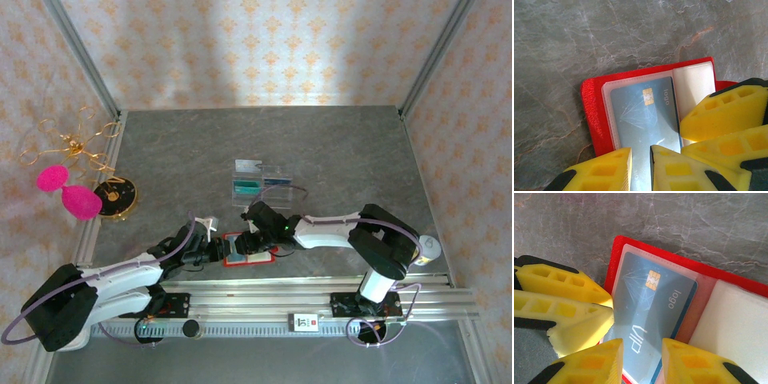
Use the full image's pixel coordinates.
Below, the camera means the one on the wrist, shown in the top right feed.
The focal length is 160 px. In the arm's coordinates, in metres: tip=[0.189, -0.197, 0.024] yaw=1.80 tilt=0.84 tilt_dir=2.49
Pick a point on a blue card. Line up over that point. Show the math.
Blue card: at (641, 115)
Spot straight below the gripper: (634, 151)
Error right in the image ≈ 0.005 m
Error up in the image ≈ 0.022 m
Image right, in the arm's axes = (cos(yaw), sin(yaw)) = (cos(1.80), sin(1.80)) = (-0.227, 0.974)
Image up, in the arm's axes = (-sin(yaw), cos(yaw)) = (-0.974, -0.227)
Move = error right × image right + error up × image up = 0.005 × (-0.227, 0.974) + 0.022 × (-0.974, -0.227) = (-0.023, 0.000) m
Target = tip + move = (0.189, -0.197) + (-0.023, 0.000) = (0.166, -0.197) m
Length of the move = √((-0.023)² + 0.000²) = 0.023 m
Lined up to begin with (within 0.02 m)? 0.023 ≥ 0.02, so no
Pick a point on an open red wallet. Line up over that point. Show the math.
Open red wallet: at (591, 115)
Spot straight below the gripper: (634, 151)
Error right in the image ≈ -0.027 m
Error up in the image ≈ 0.025 m
Image right, in the arm's axes = (cos(yaw), sin(yaw)) = (cos(1.80), sin(1.80)) = (-0.227, 0.974)
Image up, in the arm's axes = (-sin(yaw), cos(yaw)) = (-0.974, -0.227)
Move = error right × image right + error up × image up = -0.027 × (-0.227, 0.974) + 0.025 × (-0.974, -0.227) = (-0.018, -0.032) m
Target = tip + move = (0.189, -0.197) + (-0.018, -0.032) = (0.171, -0.229) m
Length of the move = √((-0.018)² + (-0.032)²) = 0.037 m
Lined up to begin with (within 0.02 m)? 0.037 ≥ 0.02, so no
